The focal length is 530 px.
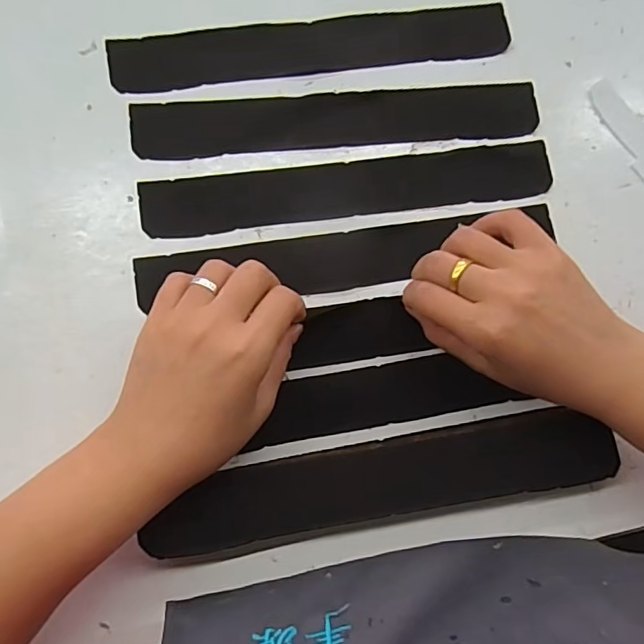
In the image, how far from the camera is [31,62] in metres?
0.33

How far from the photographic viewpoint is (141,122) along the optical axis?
331 mm

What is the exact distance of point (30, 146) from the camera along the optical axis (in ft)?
1.06

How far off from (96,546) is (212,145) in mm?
234

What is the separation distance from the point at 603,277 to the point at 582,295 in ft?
0.28

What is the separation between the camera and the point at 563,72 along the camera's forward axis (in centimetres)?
35.4

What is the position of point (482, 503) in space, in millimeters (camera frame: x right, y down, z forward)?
(95, 107, 314)

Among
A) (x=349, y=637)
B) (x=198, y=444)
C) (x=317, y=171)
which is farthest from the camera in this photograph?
(x=317, y=171)

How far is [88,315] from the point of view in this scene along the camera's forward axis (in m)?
0.31

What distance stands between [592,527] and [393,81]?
299mm

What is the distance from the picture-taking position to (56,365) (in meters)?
0.31

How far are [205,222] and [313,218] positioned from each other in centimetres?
6.7

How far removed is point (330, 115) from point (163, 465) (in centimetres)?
23.4

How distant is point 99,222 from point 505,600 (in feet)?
0.95

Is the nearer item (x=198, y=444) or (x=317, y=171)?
(x=198, y=444)

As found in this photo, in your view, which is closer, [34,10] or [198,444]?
[198,444]

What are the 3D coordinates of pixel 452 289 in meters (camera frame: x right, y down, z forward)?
(0.066, -0.017, 0.271)

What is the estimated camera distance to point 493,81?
1.154 feet

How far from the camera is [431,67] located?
34.8 centimetres

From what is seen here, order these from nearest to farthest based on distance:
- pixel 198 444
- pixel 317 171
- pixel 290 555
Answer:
pixel 198 444 < pixel 290 555 < pixel 317 171

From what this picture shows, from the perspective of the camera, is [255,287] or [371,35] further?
[371,35]

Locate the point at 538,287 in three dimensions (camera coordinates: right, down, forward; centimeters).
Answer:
(10.6, -1.7, 26.0)

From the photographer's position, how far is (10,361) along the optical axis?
309 mm
